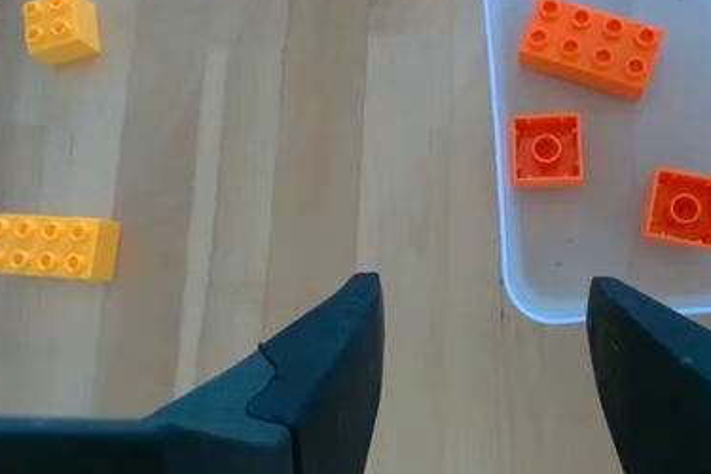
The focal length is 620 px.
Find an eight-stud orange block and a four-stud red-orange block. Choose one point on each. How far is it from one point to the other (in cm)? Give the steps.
Eight-stud orange block: pixel (584, 44), depth ≈ 30.3 cm
Four-stud red-orange block: pixel (546, 135), depth ≈ 29.6 cm
Offset across the image ≈ 5.0 cm
Depth offset = 30.3 − 29.6 = 0.7 cm
Straight-line distance = √(offset across the image² + depth offset²) = √(5.0² + 0.7²) = 5.0 cm
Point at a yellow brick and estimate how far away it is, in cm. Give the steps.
Position in the image: (40, 247)
Edge pixels: (49, 275), (53, 216)
Apparent span = √((53 − 49)² + (275 − 216)²) = 59 px
True span ≈ 3.1 cm
Depth = focal length × true span ÷ apparent span = 620 × 3.1 ÷ 59 = 32.6 cm
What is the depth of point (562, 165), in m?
0.300
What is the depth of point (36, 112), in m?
0.360
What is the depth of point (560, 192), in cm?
31.0
